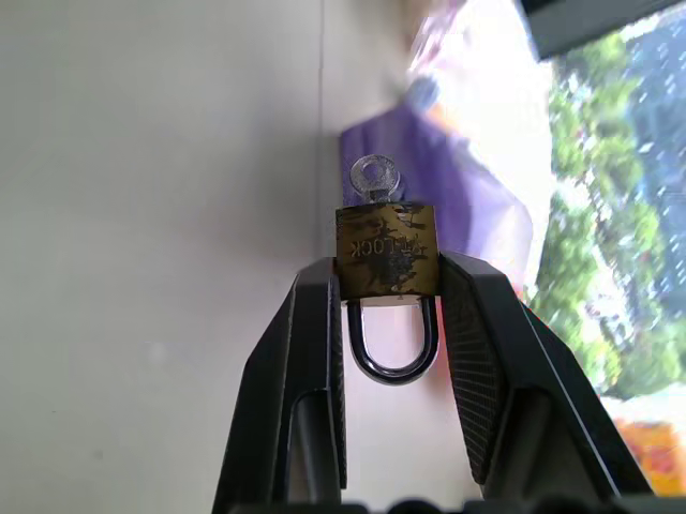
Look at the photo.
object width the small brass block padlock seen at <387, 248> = 23 mm
